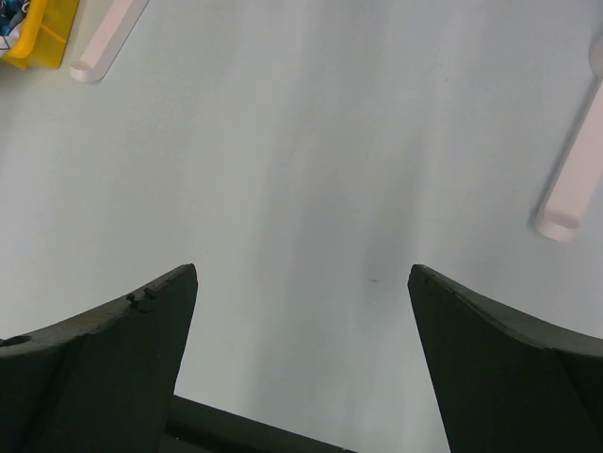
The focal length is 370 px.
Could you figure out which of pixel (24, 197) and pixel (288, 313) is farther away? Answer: pixel (24, 197)
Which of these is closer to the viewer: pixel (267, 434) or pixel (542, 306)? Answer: pixel (542, 306)
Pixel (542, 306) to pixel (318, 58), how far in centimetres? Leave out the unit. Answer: 33.7
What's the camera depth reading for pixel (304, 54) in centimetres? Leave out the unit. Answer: 41.8
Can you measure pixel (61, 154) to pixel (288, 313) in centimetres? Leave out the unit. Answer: 38.0
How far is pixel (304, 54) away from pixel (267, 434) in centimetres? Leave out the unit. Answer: 41.3
